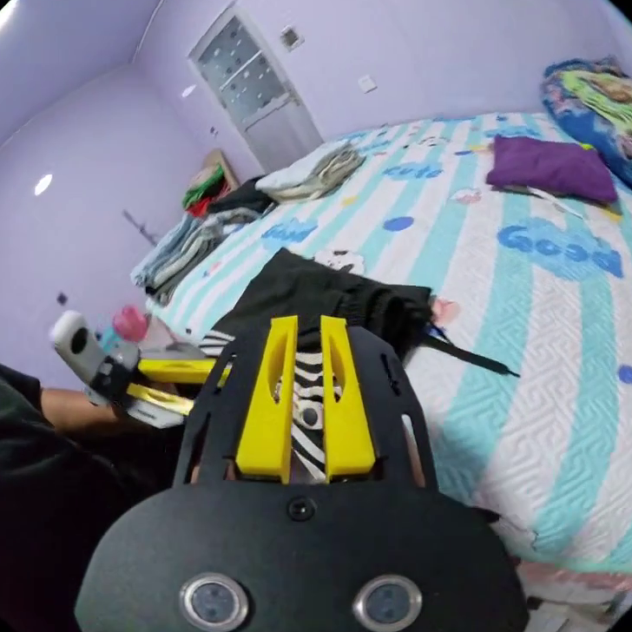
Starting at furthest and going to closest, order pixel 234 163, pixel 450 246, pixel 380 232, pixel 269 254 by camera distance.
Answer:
pixel 234 163 > pixel 269 254 > pixel 380 232 > pixel 450 246

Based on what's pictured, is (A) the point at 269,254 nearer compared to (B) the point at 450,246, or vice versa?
(B) the point at 450,246

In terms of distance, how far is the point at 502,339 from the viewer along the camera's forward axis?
0.239 meters

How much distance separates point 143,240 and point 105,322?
3.181 ft

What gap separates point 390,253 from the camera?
0.434 m

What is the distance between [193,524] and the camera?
37 mm

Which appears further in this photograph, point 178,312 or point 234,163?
point 234,163

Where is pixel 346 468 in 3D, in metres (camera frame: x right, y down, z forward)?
(0.009, 0.041, 0.059)

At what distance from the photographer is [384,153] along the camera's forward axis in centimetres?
85.6

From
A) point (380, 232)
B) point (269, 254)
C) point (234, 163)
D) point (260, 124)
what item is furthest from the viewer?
point (234, 163)

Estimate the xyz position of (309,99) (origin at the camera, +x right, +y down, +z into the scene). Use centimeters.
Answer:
(-2.4, -151.4, 132.9)

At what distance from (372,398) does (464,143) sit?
3.350 ft

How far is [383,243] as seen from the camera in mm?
464

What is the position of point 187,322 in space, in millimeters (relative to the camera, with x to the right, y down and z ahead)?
(-336, 16, 587)

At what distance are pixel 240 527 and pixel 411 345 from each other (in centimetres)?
27.7

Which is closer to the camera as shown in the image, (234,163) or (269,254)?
(269,254)

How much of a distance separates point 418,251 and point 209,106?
8.472 ft

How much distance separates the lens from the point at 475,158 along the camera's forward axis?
560 millimetres

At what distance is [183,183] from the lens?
2.281 meters

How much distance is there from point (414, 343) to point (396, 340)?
0.025 m

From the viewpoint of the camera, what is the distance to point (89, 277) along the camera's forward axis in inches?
71.50

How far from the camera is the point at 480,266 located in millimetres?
325

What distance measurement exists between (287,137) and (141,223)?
1729mm
